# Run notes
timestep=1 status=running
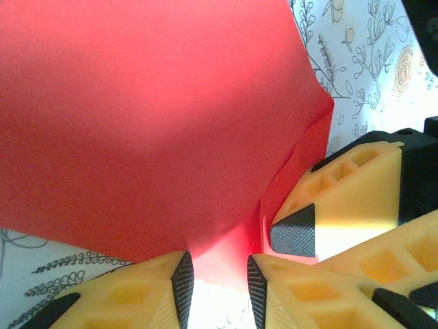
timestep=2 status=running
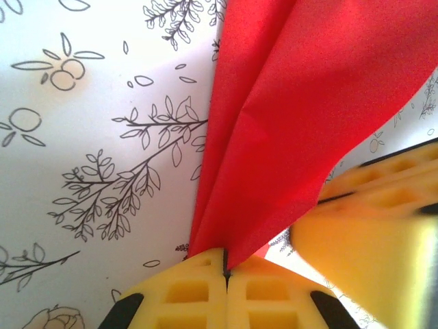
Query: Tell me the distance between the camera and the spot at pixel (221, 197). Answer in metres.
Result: Approx. 0.086 m.
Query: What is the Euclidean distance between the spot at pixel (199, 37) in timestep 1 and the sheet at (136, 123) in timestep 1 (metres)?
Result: Approx. 0.031 m.
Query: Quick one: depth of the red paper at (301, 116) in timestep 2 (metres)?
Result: Approx. 0.089 m.
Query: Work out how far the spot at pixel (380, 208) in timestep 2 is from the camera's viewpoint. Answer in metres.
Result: Approx. 0.071 m.
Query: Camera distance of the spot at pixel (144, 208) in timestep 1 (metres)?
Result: Approx. 0.079 m.
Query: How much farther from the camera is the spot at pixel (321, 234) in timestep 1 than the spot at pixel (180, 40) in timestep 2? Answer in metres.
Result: 0.035 m.
